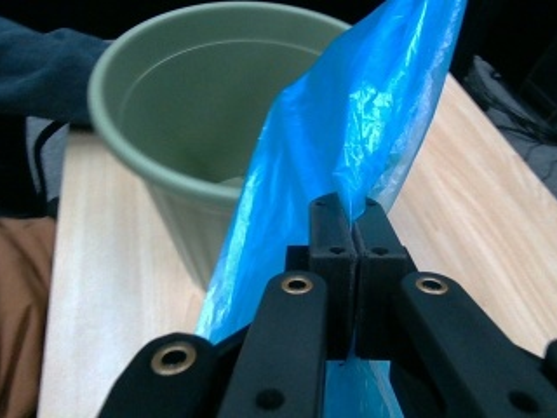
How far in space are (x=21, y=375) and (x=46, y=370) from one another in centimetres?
3.4

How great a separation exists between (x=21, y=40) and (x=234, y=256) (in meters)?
0.424

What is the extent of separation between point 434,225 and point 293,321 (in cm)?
42.0

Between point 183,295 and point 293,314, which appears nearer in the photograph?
point 293,314

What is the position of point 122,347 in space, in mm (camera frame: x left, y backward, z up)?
(135, -338, -120)

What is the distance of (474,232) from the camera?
0.436 metres

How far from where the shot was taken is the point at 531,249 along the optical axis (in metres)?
0.426

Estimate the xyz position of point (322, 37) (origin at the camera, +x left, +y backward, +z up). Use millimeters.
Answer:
(-37, -311, 142)

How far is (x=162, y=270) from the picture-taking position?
1.261ft

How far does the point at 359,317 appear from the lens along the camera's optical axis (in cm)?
8.1

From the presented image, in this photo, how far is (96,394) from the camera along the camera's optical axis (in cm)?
31.4

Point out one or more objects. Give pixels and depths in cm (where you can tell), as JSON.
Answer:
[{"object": "bag", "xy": [345, 131]}, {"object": "bin", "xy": [188, 96], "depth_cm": 33.7}]

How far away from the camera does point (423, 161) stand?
0.504m

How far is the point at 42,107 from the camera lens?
1.436 feet

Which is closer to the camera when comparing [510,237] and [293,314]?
[293,314]

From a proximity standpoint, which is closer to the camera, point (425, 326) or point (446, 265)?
point (425, 326)

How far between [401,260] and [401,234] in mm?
372

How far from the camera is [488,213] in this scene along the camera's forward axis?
1.495 feet
